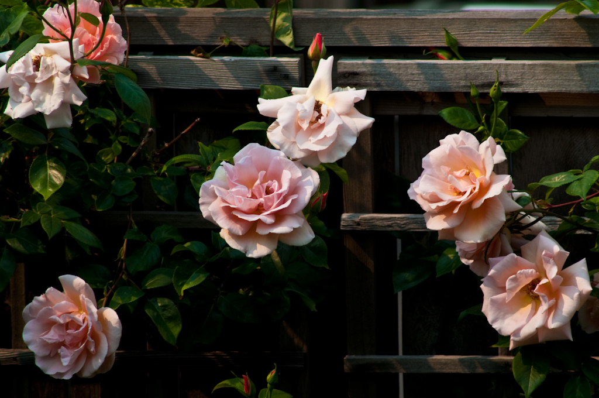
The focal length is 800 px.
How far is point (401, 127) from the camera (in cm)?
78.9
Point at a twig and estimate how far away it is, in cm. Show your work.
Pixel: (175, 139)
Edges: (154, 156), (199, 119)
Span in the image = √((199 - 154)² + (156 - 119)²) = 58 px
Physical span ≈ 5.6 cm
Distance = focal length × physical span / span in the image = 800 × 5.6 / 58 = 77.2 cm
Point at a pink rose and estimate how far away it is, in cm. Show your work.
Pixel: (259, 201)
Edges: (199, 199), (308, 202)
Span in the image = √((308 - 199)² + (202 - 199)²) = 109 px
Physical span ≈ 8.2 cm
Distance = focal length × physical span / span in the image = 800 × 8.2 / 109 = 60.2 cm
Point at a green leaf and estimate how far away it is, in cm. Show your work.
Pixel: (133, 96)
Edges: (116, 74), (149, 123)
Span in the image = √((149 - 116)² + (123 - 74)²) = 59 px
Physical span ≈ 5.2 cm
Distance = focal length × physical span / span in the image = 800 × 5.2 / 59 = 70.5 cm
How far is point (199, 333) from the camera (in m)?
0.750
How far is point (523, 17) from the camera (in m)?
0.772
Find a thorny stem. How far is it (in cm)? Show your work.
Pixel: (122, 258)
Edges: (104, 306), (130, 205)
Span in the image = √((130 - 104)² + (306 - 205)²) = 104 px
Physical span ≈ 10.0 cm
Distance = focal length × physical span / span in the image = 800 × 10.0 / 104 = 76.9 cm
